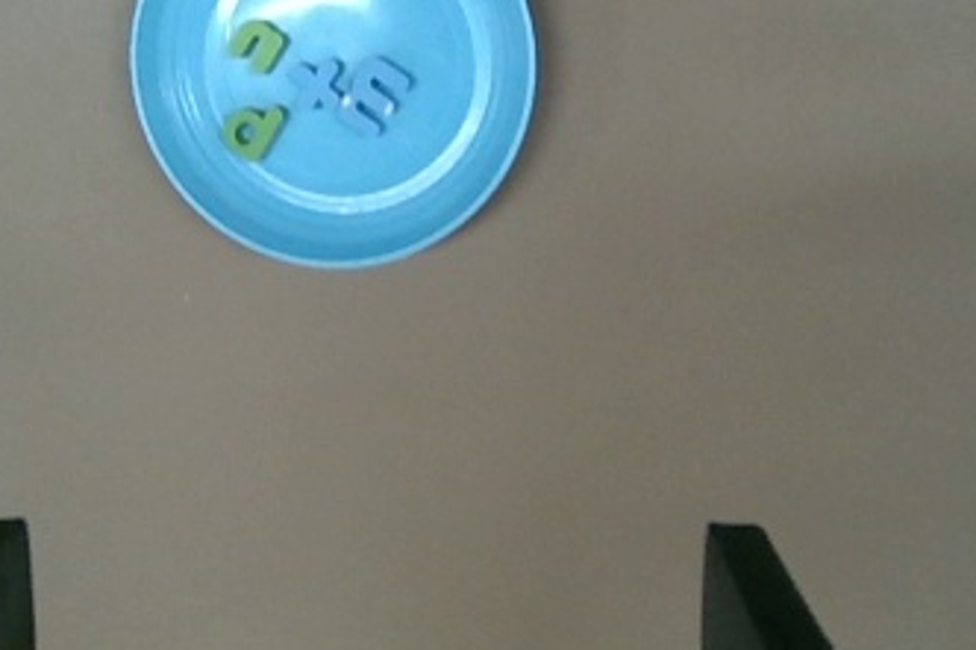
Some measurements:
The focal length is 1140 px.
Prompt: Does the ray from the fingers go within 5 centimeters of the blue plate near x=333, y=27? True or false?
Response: False.

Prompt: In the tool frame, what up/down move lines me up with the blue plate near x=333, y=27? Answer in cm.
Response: 9.0 centimeters up.

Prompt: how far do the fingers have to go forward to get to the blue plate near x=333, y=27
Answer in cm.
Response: ~41.5 centimeters.

